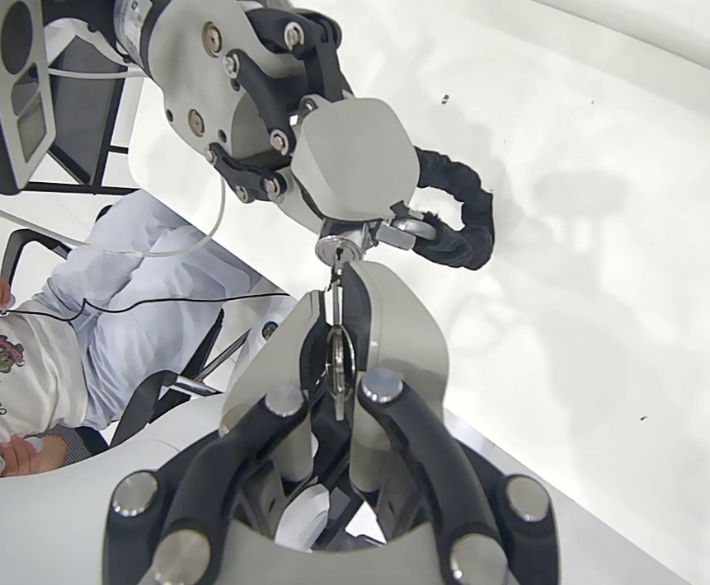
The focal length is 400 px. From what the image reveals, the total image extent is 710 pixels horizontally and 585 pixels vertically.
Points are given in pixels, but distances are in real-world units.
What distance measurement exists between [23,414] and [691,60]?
3.709 feet

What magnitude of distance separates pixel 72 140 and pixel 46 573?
46.58 inches

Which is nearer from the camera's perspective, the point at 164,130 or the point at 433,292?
the point at 433,292

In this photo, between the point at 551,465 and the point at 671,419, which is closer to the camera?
the point at 671,419

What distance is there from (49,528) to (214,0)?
38.0 cm

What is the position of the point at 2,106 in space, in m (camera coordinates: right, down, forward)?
(-0.094, -0.049, 0.097)

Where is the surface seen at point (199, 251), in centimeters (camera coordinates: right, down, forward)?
(-30.6, -7.9, 75.8)

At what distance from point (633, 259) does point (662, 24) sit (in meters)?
0.188

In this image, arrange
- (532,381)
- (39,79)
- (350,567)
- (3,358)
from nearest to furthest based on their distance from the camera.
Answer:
(350,567) < (39,79) < (532,381) < (3,358)

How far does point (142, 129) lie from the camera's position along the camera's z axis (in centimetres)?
61.3

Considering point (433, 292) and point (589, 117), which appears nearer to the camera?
point (589, 117)

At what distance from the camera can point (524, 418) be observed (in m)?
0.413

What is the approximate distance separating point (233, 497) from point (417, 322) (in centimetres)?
5.9

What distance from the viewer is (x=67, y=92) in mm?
1051

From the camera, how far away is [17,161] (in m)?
0.112

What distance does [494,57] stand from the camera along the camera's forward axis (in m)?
0.373

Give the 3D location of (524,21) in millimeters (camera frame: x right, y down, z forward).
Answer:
(157, -253, 356)

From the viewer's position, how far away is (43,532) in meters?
0.285

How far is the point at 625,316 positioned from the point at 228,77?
37.9 cm

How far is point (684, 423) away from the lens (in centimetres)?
34.6

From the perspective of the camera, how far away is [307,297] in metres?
0.126

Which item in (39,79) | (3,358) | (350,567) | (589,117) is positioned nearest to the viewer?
(350,567)

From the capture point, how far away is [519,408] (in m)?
0.413
